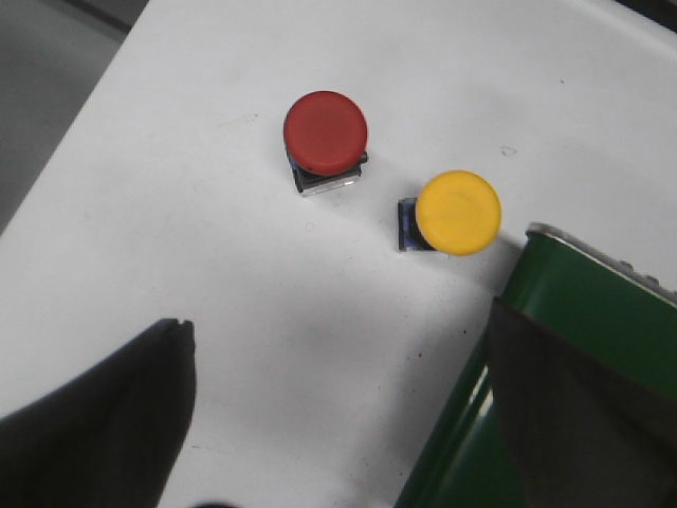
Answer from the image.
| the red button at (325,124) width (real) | 1.5 in. |
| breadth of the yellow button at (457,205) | 1.5 in. |
